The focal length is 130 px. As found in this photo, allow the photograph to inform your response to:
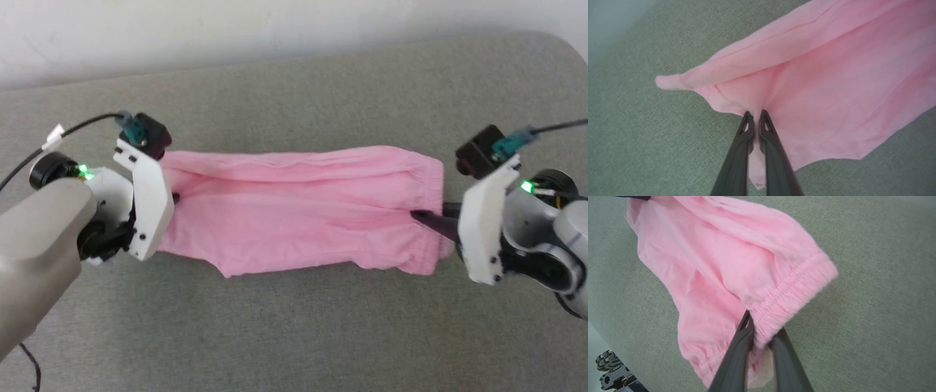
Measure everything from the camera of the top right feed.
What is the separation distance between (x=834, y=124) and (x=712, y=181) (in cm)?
14.2

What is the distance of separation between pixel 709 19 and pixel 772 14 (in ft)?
0.282

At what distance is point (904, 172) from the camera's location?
0.475 ft

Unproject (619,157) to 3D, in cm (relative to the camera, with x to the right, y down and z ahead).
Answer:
(-17.8, 7.9, 15.7)

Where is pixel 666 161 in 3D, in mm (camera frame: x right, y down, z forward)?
(-111, 79, 151)

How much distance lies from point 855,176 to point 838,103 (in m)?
0.089

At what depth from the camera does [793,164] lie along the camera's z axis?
13.0cm

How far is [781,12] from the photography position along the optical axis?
17.2cm

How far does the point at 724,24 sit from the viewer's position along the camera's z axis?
177 millimetres

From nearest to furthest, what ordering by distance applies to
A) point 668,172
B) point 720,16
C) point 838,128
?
point 838,128 → point 668,172 → point 720,16

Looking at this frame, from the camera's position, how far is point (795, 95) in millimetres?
128

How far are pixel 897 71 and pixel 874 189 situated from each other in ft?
0.435

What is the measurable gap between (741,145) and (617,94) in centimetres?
21.7

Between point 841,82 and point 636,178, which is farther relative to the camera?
point 636,178

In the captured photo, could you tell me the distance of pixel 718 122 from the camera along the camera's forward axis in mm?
154

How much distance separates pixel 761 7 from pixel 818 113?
0.497 ft

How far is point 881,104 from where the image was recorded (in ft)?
0.417

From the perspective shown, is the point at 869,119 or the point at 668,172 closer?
the point at 869,119

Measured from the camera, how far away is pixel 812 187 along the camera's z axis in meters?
0.142

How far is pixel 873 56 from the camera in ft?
0.430

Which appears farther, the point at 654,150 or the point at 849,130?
the point at 654,150

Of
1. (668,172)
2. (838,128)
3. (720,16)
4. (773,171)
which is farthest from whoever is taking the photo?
(720,16)

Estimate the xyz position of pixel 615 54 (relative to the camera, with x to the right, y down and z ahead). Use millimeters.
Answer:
(-218, -60, 187)
